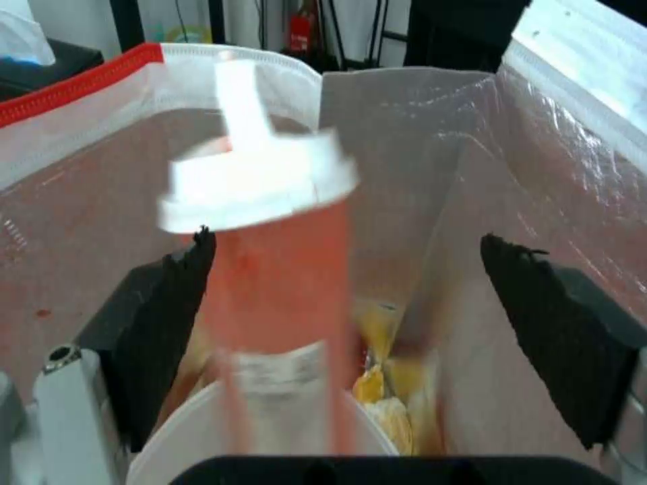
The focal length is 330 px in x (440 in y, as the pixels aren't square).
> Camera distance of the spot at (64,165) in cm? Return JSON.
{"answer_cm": 15.7}
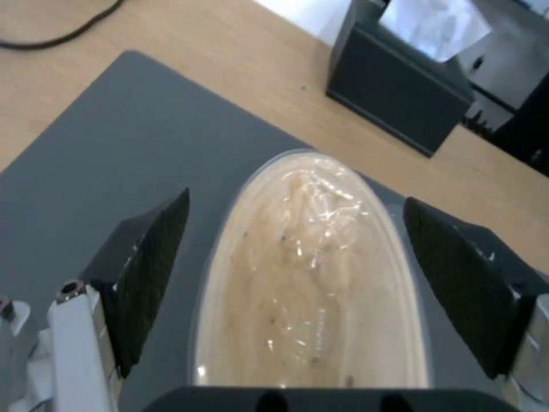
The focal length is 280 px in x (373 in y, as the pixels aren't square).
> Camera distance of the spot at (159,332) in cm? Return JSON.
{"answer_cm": 20.2}
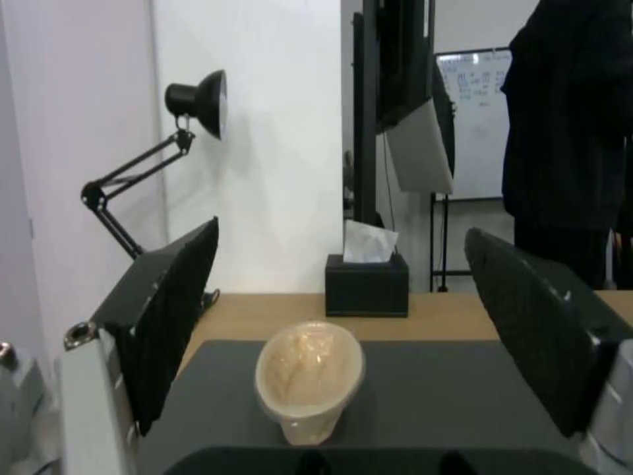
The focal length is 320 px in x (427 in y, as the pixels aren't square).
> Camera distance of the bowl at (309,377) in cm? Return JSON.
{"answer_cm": 51.6}
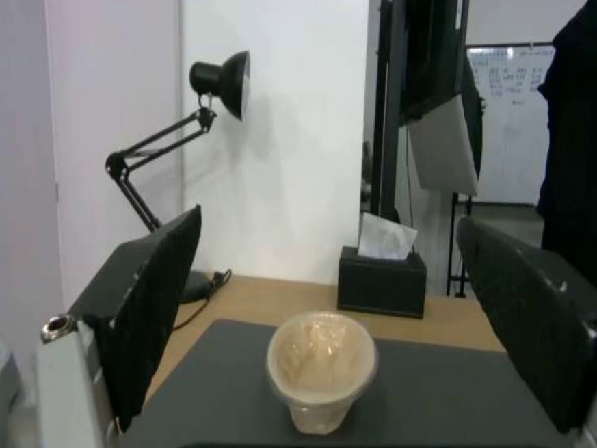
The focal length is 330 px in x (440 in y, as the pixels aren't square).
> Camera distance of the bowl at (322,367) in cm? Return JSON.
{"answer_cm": 52.5}
